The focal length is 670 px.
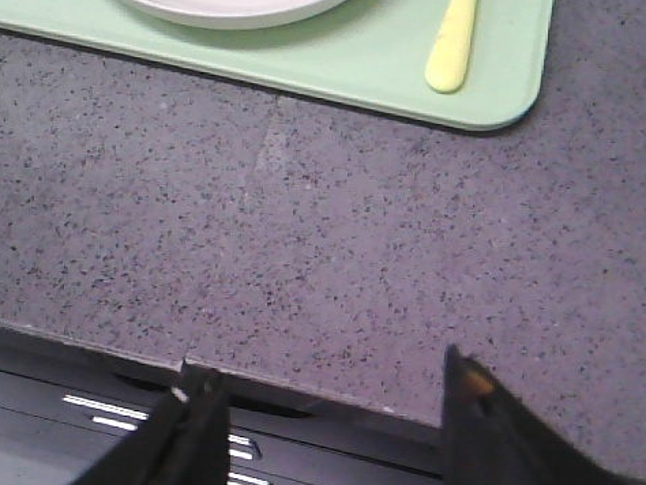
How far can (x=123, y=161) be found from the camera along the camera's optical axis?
1.171ft

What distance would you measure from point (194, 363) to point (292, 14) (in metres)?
0.200

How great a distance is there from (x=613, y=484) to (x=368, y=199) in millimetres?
274

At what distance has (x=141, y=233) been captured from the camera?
0.337 m

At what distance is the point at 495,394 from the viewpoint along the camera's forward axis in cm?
9.9

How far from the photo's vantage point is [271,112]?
0.373 meters

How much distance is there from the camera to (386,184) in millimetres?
351

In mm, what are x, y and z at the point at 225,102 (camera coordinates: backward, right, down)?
(-376, -55, -78)

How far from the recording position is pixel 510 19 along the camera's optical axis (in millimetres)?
403

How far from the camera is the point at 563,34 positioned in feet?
1.312

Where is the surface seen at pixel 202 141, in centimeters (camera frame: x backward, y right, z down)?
(-36.4, -6.6, -5.5)

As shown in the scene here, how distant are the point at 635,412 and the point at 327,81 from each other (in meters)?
0.229

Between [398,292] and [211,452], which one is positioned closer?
[211,452]

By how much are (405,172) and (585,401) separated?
5.52 inches

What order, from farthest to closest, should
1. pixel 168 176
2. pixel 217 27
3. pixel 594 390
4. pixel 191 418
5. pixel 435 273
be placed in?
pixel 217 27, pixel 168 176, pixel 435 273, pixel 594 390, pixel 191 418

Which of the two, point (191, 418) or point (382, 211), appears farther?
point (382, 211)

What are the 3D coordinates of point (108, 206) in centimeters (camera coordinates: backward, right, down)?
(-34.4, -11.0, -1.9)

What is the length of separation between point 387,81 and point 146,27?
147 mm

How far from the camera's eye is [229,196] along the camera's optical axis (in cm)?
34.7

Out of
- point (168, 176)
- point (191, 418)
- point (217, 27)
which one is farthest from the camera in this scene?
point (217, 27)

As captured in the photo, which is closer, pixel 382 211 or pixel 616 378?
pixel 616 378

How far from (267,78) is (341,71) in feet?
0.144

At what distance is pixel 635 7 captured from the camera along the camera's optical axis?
1.345ft
